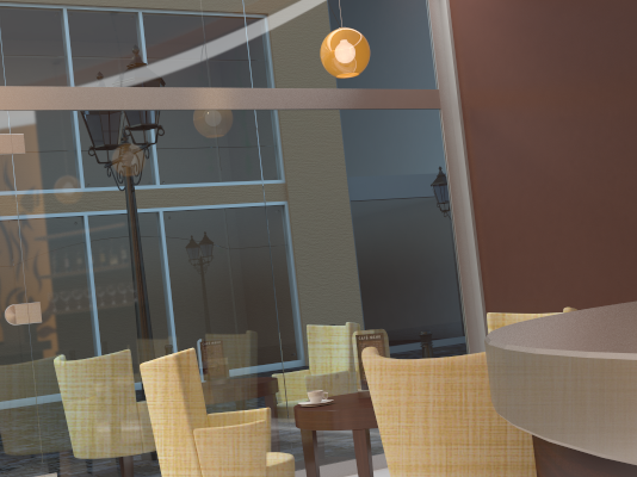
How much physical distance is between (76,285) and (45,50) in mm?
1428

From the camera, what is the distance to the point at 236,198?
690 cm

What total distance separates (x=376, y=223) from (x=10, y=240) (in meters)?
2.56

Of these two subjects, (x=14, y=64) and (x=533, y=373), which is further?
(x=14, y=64)

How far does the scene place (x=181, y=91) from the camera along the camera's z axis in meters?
6.77

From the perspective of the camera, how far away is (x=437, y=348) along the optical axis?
758 cm

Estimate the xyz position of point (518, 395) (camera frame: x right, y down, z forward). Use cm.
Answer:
(23, 18, 122)

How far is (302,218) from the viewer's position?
7.13 m

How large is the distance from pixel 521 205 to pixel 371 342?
2482mm

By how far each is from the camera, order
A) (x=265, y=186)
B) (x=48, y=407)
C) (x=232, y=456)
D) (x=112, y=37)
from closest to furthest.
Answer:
(x=232, y=456) < (x=48, y=407) < (x=112, y=37) < (x=265, y=186)

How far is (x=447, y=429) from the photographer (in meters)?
2.98

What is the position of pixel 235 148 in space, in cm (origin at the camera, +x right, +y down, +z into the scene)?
(-54, -59, 694)

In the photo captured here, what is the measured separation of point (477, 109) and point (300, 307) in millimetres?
1984

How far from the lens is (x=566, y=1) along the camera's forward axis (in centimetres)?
685

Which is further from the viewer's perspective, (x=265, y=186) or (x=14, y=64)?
(x=265, y=186)

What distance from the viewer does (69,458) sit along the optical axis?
6160 millimetres

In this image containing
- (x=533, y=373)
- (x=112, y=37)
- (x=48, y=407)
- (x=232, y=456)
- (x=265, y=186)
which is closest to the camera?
(x=533, y=373)

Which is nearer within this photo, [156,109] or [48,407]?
[48,407]

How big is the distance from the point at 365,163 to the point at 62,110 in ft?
7.13

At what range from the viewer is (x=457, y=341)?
7683 millimetres

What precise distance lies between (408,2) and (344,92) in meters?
0.94

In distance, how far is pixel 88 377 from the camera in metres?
6.27

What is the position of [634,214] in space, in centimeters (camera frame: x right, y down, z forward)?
(191, -15, 645)
